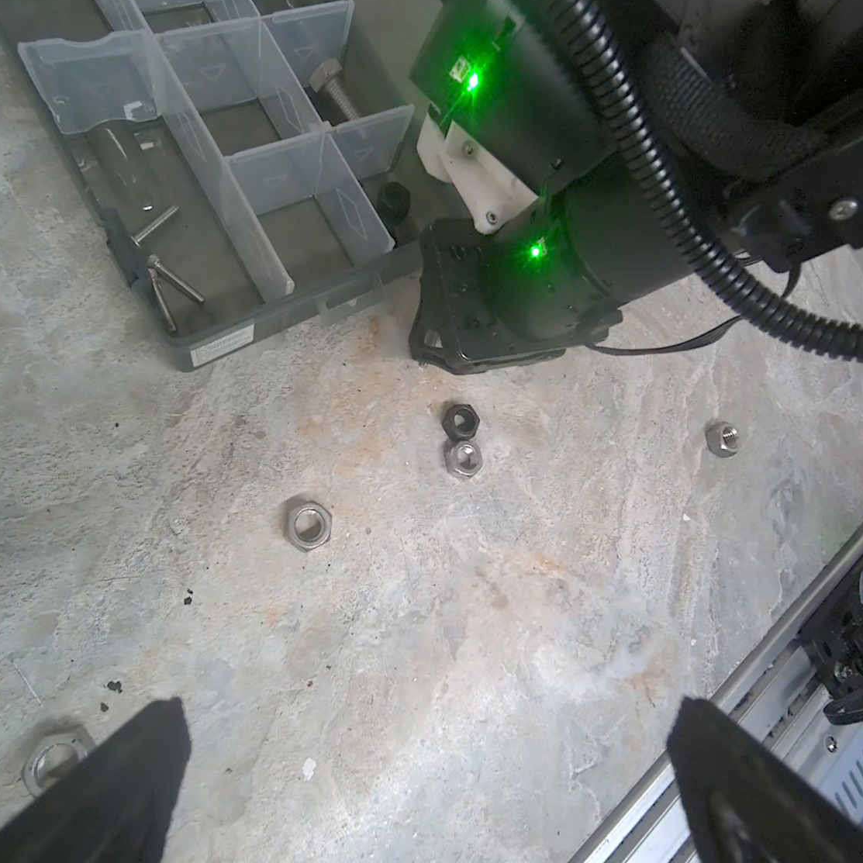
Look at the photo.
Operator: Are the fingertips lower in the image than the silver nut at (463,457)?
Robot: Yes.
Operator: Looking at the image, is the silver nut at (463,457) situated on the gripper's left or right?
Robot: Should be right.
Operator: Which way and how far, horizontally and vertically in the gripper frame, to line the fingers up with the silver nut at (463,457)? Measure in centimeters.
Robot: Shift 2.4 centimeters right and 8.4 centimeters down.
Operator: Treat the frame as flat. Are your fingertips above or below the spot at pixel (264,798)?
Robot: In the frame, the fingertips are above the spot at pixel (264,798).
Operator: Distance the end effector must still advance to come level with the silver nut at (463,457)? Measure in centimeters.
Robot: The silver nut at (463,457) is 23.5 centimeters ahead.
